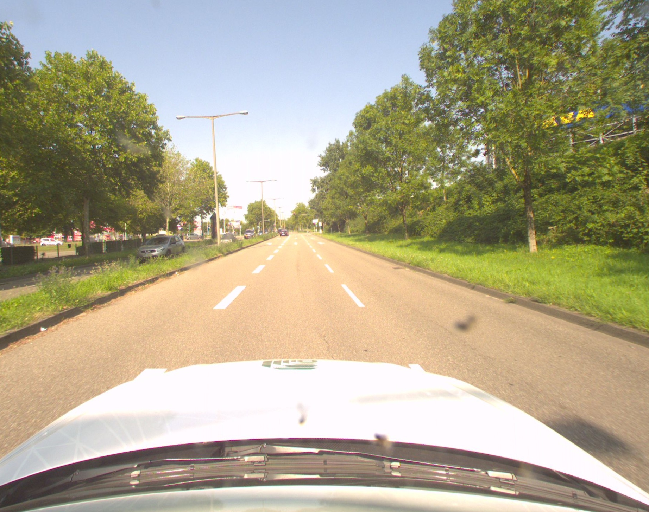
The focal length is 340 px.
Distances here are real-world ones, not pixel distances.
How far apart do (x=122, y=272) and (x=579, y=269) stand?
13.1 meters

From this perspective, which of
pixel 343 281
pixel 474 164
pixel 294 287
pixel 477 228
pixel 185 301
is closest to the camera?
pixel 185 301

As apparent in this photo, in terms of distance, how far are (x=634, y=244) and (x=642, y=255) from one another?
92cm

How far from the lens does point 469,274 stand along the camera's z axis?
32.9 feet

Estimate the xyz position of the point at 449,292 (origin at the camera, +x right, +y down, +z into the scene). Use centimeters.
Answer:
(296, 86, 880)

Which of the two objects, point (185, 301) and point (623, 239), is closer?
point (185, 301)

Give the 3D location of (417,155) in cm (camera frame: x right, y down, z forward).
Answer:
(646, -718, 2487)

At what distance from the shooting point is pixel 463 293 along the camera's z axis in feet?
28.6

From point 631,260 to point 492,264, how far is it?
10.6ft

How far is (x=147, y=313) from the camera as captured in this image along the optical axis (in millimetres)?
6495

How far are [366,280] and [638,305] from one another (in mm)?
6136

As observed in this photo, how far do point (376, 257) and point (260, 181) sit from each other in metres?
42.0

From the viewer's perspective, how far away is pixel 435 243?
74.8 ft

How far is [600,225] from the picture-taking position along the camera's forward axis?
1353 cm

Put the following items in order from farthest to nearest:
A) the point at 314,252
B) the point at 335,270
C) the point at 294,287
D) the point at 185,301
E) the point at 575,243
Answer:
the point at 314,252 → the point at 575,243 → the point at 335,270 → the point at 294,287 → the point at 185,301

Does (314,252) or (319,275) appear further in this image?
(314,252)

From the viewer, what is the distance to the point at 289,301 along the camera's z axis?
7600 millimetres

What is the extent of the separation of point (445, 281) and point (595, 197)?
9.30 metres

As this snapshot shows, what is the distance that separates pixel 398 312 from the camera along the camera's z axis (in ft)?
22.1

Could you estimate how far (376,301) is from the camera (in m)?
7.70

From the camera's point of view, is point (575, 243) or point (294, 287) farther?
point (575, 243)

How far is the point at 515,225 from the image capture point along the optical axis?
17.9 m

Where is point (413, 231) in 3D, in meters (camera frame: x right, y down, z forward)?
(8.25, -2.42, 33.76)
